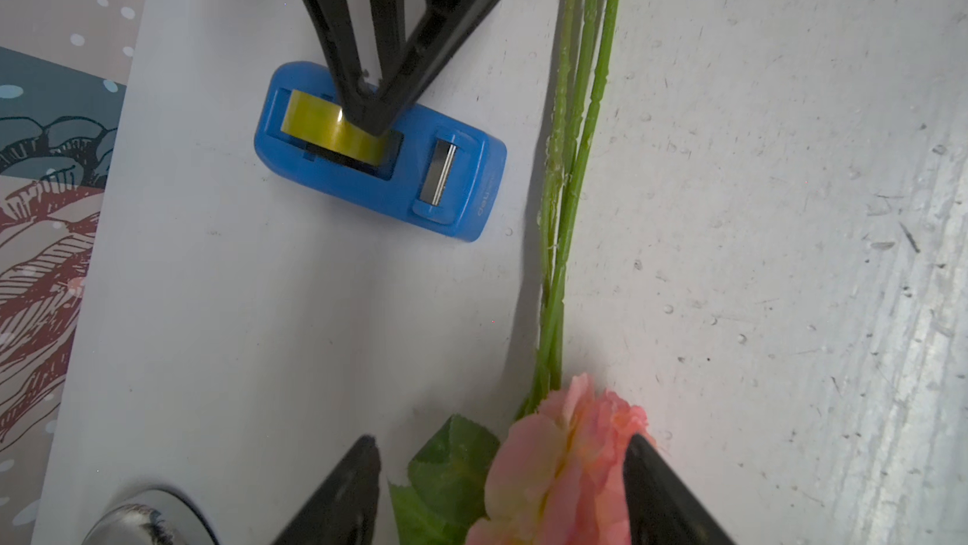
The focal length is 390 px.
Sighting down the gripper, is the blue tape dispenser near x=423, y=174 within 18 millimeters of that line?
no

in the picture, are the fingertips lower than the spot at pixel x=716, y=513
No.

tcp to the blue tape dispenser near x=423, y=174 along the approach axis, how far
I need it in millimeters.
It's 114 millimeters.

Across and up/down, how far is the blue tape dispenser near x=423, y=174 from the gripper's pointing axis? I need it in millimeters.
You'd move 34 millimeters to the left and 26 millimeters up.

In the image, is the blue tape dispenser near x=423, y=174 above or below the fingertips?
The blue tape dispenser near x=423, y=174 appears above the fingertips in the image.

